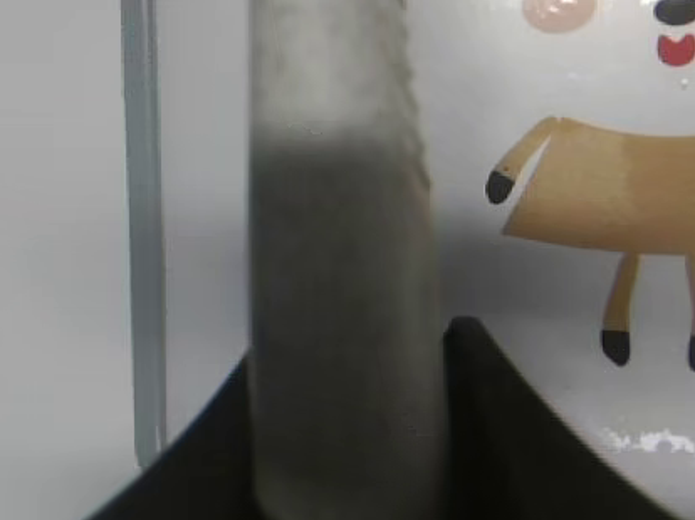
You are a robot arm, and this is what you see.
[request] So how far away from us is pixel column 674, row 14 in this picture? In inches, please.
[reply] ~5.9 inches
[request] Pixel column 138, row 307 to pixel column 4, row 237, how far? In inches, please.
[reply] ~1.5 inches
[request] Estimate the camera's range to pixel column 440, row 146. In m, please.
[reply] ~0.165 metres
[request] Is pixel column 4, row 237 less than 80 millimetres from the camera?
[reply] no
